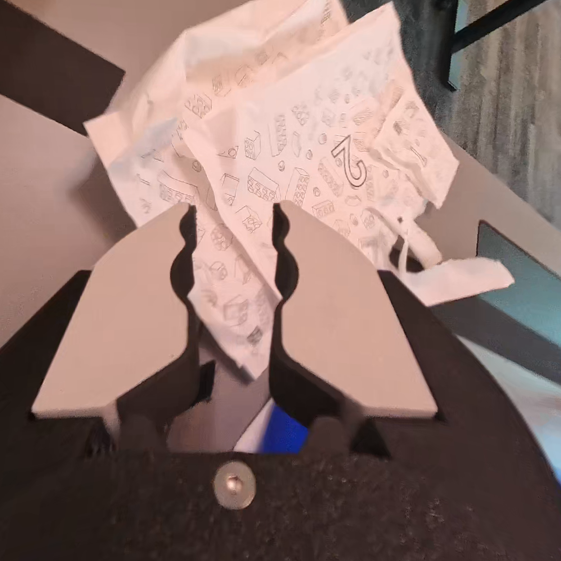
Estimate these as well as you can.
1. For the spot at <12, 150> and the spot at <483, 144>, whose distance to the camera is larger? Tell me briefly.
The spot at <483, 144> is more distant.
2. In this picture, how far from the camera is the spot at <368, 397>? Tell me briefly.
Somewhere near 0.071 meters.
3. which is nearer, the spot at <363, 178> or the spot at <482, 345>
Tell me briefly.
I'd say the spot at <363, 178>.
